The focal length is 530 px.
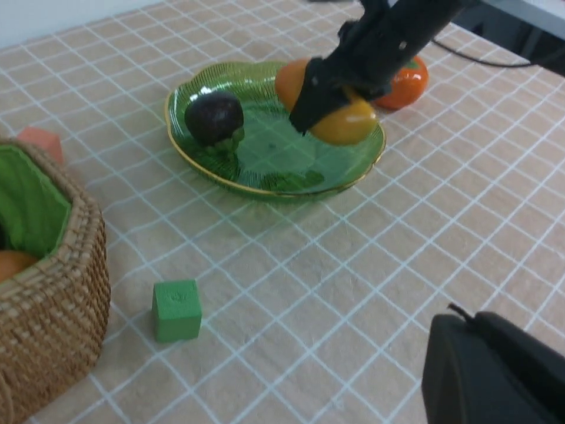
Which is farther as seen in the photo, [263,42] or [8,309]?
[263,42]

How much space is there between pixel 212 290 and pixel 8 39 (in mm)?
479

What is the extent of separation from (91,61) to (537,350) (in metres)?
0.705

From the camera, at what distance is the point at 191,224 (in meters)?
0.525

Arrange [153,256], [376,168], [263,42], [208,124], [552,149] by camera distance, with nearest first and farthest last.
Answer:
[153,256]
[208,124]
[376,168]
[552,149]
[263,42]

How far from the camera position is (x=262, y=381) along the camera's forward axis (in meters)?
0.421

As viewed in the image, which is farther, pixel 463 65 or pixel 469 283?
pixel 463 65

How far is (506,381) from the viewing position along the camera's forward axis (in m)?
0.086

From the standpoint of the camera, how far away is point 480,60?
0.859 metres

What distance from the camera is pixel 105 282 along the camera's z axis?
397 mm

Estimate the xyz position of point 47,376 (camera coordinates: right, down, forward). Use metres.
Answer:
(-0.161, 0.113, 0.358)

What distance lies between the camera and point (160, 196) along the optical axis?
54.3 centimetres

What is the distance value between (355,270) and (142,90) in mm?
359

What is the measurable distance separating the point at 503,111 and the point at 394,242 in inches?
13.27

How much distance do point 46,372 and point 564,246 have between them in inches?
20.51

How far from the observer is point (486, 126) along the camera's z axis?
73.1 cm

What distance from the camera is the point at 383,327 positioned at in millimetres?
476

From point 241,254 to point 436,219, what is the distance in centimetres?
22.2

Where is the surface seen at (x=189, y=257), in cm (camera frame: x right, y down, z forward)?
(-8.7, 4.3, 49.5)

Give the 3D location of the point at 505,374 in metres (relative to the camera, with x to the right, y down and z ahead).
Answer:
(0.036, 0.027, 0.089)

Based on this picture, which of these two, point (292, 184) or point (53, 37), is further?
point (53, 37)

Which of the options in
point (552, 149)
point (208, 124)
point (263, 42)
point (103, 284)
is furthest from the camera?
point (263, 42)

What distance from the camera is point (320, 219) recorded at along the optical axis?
0.557m
